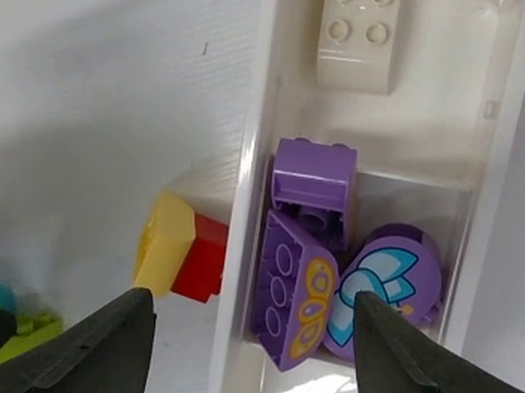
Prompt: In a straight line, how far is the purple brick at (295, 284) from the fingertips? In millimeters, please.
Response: 85 millimetres

